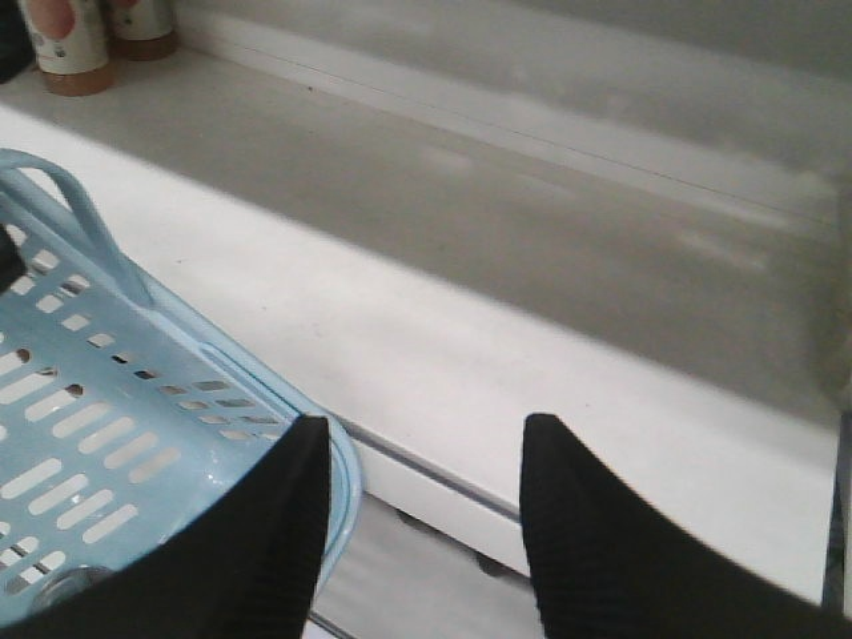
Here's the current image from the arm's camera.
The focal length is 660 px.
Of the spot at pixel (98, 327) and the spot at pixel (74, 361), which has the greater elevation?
The spot at pixel (98, 327).
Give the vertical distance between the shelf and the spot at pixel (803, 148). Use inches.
2.9 inches.
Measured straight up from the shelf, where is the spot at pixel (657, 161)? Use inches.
1.3 inches.
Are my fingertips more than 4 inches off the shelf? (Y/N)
Y.
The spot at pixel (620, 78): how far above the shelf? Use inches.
3.6 inches.
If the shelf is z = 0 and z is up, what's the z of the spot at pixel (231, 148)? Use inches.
0.0 inches.
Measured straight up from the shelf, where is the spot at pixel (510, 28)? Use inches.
4.3 inches.
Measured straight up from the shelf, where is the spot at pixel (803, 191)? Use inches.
1.6 inches.
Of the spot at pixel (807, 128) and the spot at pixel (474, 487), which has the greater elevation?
The spot at pixel (807, 128).
